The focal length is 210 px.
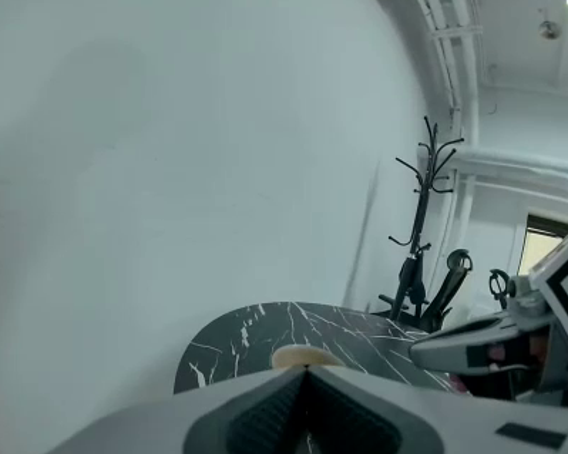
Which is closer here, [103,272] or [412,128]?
[103,272]

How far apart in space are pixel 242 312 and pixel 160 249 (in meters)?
0.286

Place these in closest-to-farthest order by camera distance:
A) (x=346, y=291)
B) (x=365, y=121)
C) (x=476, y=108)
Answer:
(x=365, y=121)
(x=346, y=291)
(x=476, y=108)

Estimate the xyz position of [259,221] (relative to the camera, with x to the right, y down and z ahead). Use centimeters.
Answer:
(-8.6, -2.1, 76.6)

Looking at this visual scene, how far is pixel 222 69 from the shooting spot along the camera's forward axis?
59.0cm

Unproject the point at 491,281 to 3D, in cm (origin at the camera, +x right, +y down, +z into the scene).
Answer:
(127.9, 29.5, 95.6)

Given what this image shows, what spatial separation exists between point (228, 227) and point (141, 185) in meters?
0.283

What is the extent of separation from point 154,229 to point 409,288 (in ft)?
3.862

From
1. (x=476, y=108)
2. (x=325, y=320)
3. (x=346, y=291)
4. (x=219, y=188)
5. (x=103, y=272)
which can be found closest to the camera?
(x=103, y=272)

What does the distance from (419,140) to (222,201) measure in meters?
2.006

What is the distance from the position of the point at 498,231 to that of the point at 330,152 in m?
2.008

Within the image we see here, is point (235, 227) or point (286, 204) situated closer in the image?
point (235, 227)

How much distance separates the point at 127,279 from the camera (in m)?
0.495

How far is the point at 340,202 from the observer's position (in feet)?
3.531

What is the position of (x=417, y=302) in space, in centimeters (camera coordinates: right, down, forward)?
(74.3, 40.6, 101.0)

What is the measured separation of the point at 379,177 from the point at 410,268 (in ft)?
2.065

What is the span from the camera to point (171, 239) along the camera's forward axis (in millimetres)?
570

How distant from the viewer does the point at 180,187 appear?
57.3 centimetres

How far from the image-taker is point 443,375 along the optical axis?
0.351 metres

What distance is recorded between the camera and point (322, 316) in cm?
62.6

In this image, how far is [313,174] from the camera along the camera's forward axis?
3.016ft

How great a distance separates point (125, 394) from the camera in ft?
1.539

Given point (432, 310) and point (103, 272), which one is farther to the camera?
point (432, 310)
